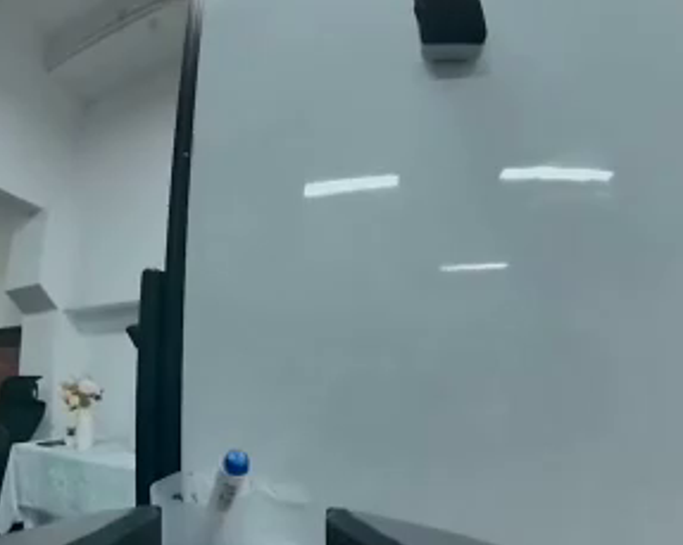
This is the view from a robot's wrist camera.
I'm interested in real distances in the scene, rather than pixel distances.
the point at (365,96) to the point at (524,239) straight line - 16.7 cm.
the point at (553,427) to the point at (182,381) straight line - 26.5 cm.
the point at (127,365) to the point at (148,124) straight line - 153.5 cm.
the point at (365,96) depth from viewpoint - 30.1 cm.
the point at (127,365) compared to the point at (148,124), nearer - The point at (127,365).
the point at (524,239) vs the point at (553,427) depth delta - 3.8 cm.
the point at (182,381) camera distance - 24.8 cm.
